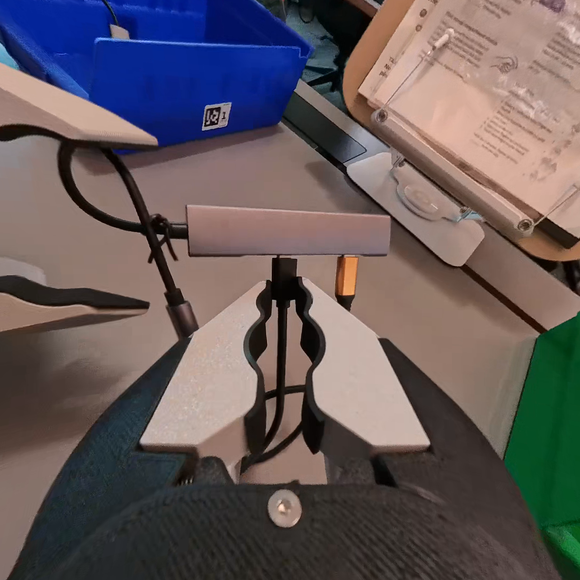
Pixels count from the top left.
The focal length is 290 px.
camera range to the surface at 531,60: 12 in.
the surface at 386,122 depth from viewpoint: 13 in.
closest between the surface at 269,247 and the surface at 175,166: The surface at 269,247.
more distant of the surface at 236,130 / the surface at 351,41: The surface at 351,41.
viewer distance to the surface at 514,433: 11 in.
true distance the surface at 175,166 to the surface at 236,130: 5 in.
